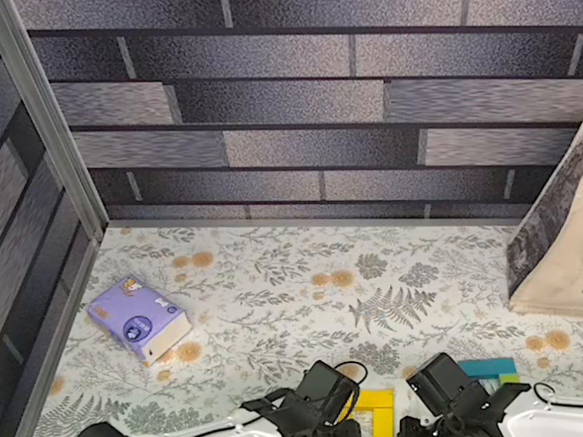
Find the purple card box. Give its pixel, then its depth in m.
(140, 320), 1.014 m
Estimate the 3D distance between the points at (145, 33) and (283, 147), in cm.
28.8
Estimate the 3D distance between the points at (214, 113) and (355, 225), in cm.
34.1
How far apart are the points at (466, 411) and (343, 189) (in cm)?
60.0
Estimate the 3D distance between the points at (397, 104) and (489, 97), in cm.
15.5
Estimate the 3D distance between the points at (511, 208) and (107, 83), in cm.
76.0
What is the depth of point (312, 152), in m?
1.157
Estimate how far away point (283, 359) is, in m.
1.045
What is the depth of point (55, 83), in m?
1.037
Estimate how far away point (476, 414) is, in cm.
71.0
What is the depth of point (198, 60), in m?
1.011
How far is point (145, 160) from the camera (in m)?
1.163
